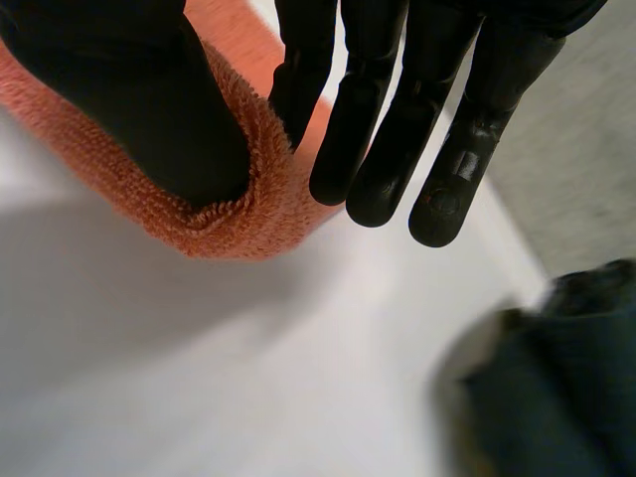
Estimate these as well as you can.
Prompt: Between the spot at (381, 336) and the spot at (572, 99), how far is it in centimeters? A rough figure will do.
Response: 49 cm

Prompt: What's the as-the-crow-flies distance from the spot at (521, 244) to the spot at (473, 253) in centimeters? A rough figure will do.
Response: 20 cm

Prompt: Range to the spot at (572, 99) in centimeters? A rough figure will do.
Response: 52 cm

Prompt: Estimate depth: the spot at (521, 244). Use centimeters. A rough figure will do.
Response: 55 cm

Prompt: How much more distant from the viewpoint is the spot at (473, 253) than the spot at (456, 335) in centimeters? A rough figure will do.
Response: 10 cm

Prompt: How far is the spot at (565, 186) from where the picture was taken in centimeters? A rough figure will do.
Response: 56 cm

